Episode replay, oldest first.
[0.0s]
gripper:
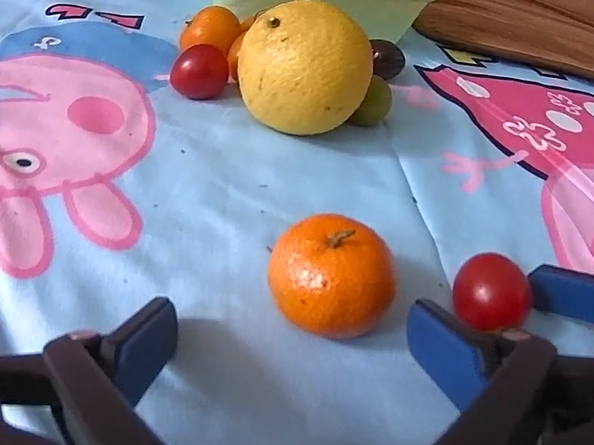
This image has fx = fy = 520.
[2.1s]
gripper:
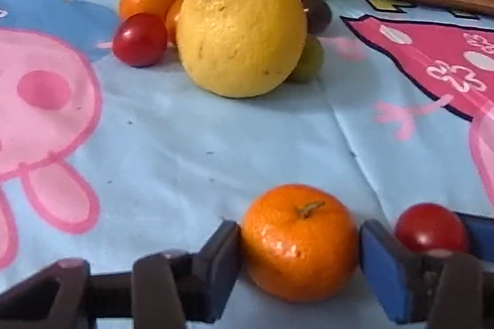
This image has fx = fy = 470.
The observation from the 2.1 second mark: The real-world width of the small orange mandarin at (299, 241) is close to 3.6 cm.
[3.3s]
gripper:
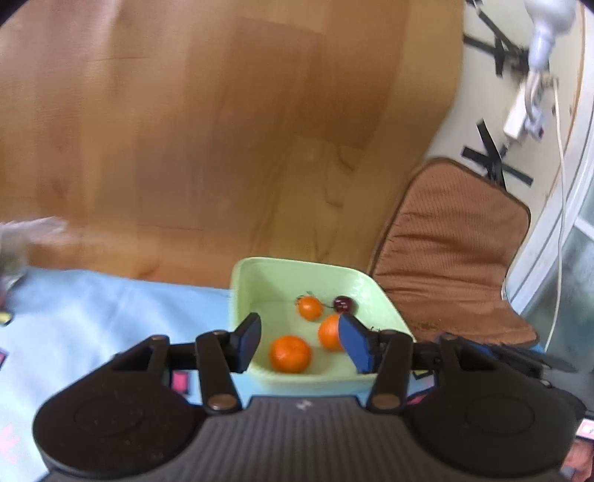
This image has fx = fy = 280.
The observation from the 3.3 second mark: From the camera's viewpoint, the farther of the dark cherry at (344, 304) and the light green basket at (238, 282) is the dark cherry.
